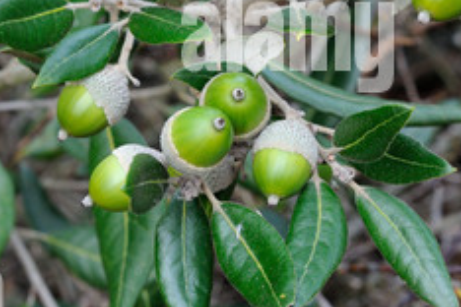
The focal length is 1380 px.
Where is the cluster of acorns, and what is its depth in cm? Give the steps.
Location: (192, 140)
Edge pixels: (62, 130), (318, 150)
Apparent size = √((318 − 62)² + (150 − 130)²) = 257 px
Real size ≈ 5.4 cm
Distance = focal length × real size / apparent size = 1380 × 5.4 / 257 = 29.0 cm
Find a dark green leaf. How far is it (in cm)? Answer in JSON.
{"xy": [186, 266], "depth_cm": 29.8}
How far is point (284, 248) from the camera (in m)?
0.287
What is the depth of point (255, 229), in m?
0.291
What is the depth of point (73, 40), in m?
0.301
